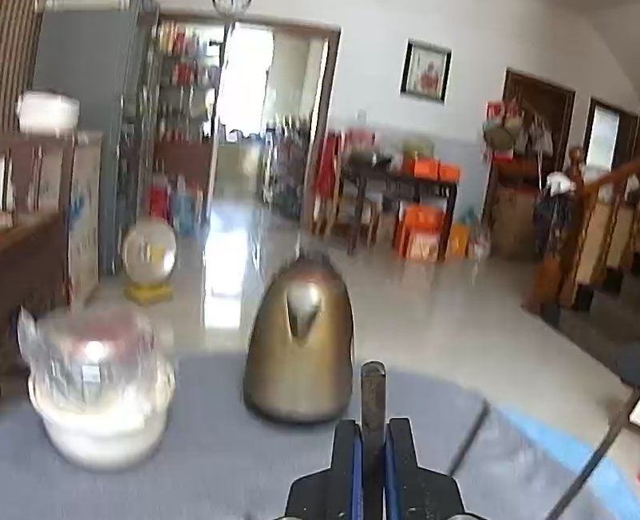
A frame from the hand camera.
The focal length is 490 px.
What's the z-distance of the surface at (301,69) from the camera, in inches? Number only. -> 184.4
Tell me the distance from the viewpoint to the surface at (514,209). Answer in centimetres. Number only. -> 482.6
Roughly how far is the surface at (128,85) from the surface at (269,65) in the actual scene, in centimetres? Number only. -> 219.5
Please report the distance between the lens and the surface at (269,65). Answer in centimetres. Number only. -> 464.5
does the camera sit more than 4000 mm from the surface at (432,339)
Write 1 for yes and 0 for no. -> 0
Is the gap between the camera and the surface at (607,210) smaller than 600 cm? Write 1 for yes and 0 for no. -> 1
